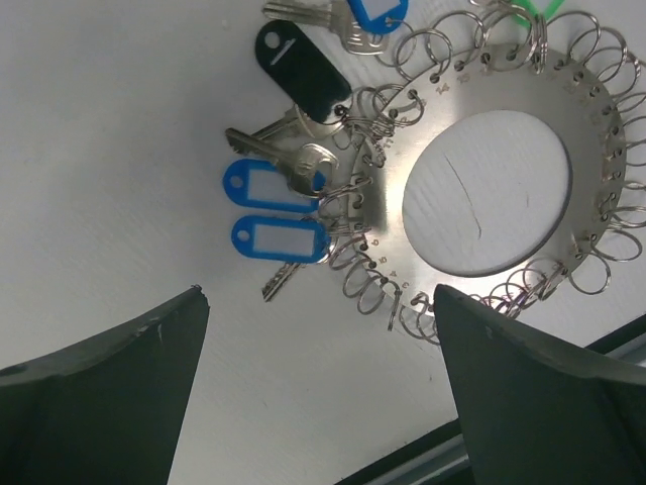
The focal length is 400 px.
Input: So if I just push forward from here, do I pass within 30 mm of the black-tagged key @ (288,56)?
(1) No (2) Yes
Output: (1) No
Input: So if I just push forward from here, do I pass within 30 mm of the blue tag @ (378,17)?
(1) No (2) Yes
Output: (1) No
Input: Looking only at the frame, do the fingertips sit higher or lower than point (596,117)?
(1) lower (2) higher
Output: (1) lower
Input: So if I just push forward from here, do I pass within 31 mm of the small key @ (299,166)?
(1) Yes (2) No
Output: (1) Yes
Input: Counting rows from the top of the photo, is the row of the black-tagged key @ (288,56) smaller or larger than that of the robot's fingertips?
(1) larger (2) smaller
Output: (2) smaller
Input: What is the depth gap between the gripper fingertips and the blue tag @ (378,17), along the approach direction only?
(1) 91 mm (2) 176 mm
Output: (1) 91 mm
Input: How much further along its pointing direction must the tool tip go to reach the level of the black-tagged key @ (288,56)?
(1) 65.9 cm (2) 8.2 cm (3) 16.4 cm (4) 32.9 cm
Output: (2) 8.2 cm
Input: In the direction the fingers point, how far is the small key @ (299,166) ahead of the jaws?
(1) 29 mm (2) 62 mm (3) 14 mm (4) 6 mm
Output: (2) 62 mm
